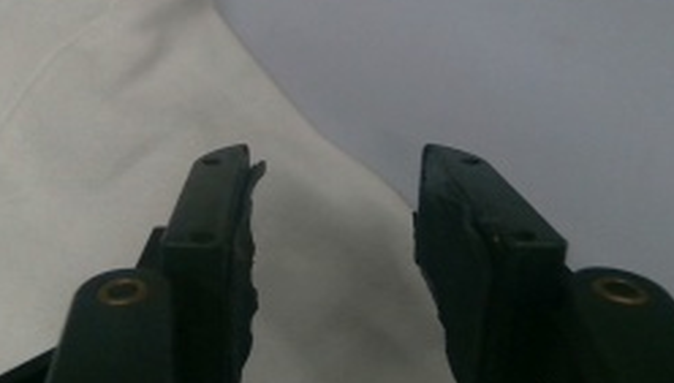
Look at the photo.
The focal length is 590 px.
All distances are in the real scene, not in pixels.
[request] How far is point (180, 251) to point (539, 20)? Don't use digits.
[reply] Eleven centimetres
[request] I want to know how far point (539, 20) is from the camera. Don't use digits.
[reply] Fifteen centimetres
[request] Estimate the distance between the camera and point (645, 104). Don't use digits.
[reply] Fourteen centimetres
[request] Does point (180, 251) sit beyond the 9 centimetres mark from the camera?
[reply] No
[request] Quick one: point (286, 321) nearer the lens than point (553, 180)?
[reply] Yes
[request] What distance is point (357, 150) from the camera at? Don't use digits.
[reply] Thirteen centimetres
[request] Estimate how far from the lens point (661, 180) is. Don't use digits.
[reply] Fourteen centimetres
